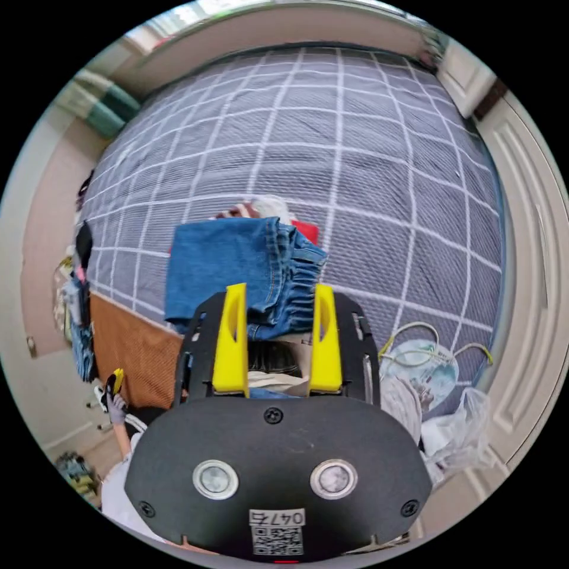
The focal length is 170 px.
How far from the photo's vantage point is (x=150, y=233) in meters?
0.285

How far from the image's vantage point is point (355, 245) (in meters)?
0.218

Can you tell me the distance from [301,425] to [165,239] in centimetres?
38.9

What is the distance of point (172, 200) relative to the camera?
28.4 cm

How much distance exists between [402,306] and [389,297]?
26 millimetres

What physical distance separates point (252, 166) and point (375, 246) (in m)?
0.251

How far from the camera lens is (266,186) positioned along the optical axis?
0.252m

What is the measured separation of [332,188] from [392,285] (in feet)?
0.556

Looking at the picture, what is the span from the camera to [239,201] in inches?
10.14

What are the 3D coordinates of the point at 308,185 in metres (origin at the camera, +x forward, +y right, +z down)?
(0.230, 0.033, -0.160)

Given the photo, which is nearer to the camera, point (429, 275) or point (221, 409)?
point (221, 409)

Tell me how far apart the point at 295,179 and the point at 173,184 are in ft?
0.928

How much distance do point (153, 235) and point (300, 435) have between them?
0.418 m

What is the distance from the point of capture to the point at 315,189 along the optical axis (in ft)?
0.751

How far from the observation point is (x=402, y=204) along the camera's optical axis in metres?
0.195

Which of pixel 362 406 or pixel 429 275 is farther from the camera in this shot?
pixel 429 275

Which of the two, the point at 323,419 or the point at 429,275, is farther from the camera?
the point at 429,275

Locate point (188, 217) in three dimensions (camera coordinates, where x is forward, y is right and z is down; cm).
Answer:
(28.3, -19.8, -14.3)

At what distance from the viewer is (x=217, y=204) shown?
26.9 cm

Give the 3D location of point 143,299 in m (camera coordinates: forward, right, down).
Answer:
(0.295, -0.328, 0.026)

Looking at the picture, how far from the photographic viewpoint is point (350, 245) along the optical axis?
21.9 cm
